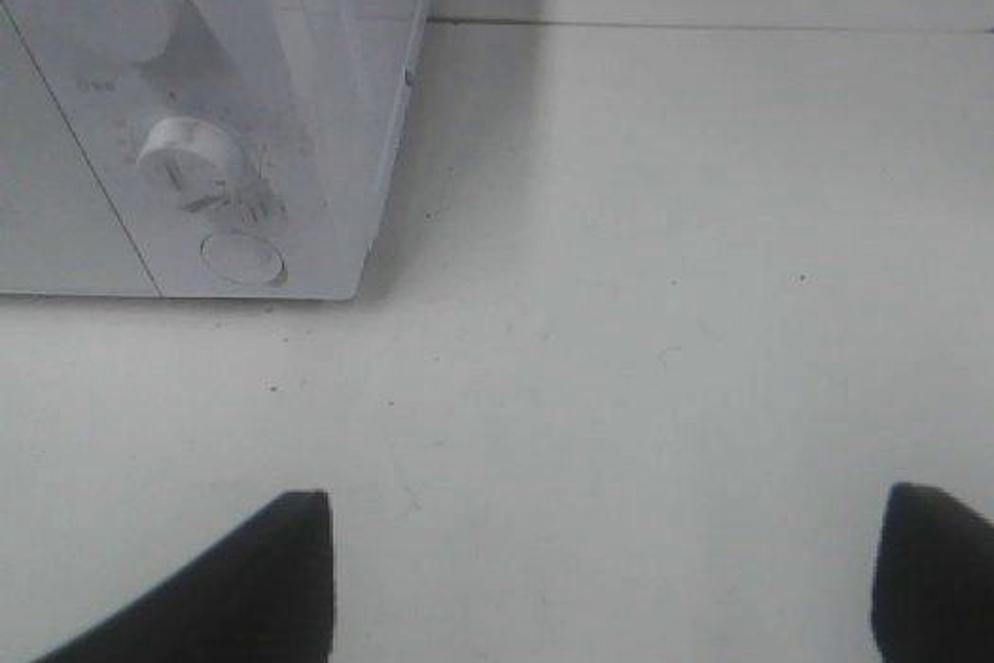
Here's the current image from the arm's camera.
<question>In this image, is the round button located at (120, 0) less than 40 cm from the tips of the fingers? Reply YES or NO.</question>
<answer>YES</answer>
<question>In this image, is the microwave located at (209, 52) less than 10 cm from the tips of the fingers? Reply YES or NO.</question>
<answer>NO</answer>
